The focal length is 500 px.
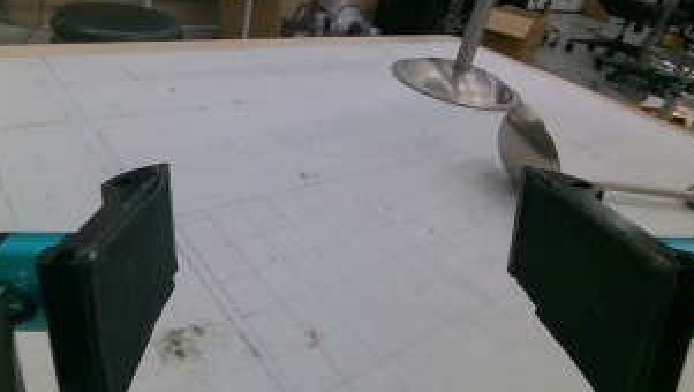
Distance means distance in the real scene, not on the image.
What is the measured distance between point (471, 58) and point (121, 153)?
404 mm

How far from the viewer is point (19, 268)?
0.069 metres

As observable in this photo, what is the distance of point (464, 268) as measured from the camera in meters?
0.288

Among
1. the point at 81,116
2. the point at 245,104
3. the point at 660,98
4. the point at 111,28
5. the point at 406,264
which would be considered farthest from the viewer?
the point at 660,98

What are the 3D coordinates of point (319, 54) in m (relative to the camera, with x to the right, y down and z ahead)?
(-0.033, -0.164, 0.572)

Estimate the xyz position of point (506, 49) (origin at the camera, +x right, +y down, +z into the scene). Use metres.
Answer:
(0.915, -0.855, 2.979)

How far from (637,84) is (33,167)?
3.880 meters

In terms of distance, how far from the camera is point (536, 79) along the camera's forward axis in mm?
678

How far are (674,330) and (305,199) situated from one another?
0.811 feet

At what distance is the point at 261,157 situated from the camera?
0.340 m

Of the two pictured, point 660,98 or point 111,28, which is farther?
point 660,98

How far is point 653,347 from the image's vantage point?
0.073 meters

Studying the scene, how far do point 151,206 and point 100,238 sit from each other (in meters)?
0.018

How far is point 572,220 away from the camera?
88mm

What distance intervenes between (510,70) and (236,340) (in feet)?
1.961

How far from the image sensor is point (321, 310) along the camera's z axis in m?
0.234

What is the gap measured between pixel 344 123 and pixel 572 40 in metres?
3.866

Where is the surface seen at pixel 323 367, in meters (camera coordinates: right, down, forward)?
(-0.010, 0.070, 0.207)

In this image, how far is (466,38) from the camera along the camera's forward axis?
1.827 feet

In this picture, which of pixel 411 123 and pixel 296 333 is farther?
pixel 411 123

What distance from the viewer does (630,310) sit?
0.247 feet

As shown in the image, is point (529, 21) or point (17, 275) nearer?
point (17, 275)

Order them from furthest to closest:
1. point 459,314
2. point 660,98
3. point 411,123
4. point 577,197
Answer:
point 660,98 → point 411,123 → point 459,314 → point 577,197
